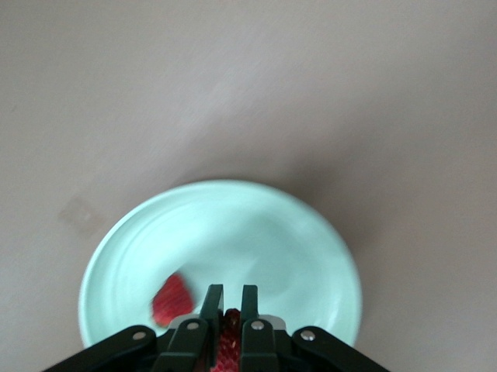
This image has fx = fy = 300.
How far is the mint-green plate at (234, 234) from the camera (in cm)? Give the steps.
Actual size ≈ 17.9 cm
Edge pixels: (89, 264), (353, 262)
Size in pixels = √((353 − 89)² + (264 − 262)²) = 264 px
Distance = focal length × actual size ÷ size in pixels = 300 × 17.9 ÷ 264 = 20.3 cm
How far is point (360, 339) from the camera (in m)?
0.25
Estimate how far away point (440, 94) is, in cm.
21.5
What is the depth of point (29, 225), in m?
0.22
